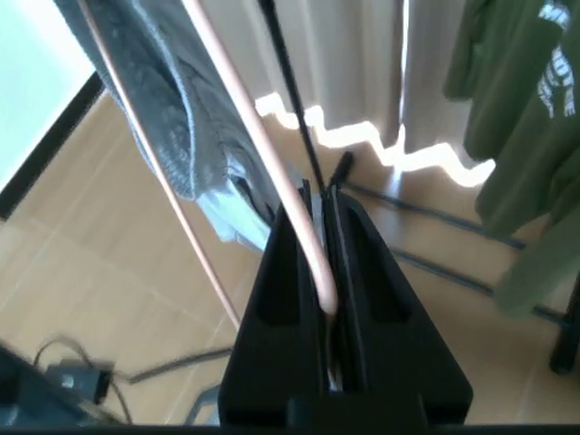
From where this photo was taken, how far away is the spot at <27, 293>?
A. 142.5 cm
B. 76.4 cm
A. 142.5 cm
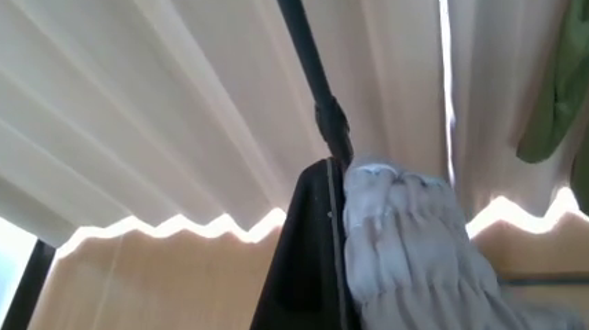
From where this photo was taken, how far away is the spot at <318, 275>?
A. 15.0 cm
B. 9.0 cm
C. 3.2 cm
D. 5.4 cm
B. 9.0 cm
